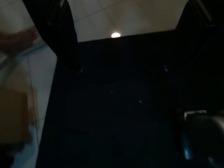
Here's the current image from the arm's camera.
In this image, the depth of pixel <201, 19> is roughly 7.2 cm.
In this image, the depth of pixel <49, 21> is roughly 6.6 cm.
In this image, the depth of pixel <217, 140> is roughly 22.7 cm.
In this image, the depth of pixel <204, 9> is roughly 7.1 cm.
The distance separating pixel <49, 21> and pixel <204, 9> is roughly 7.6 cm.
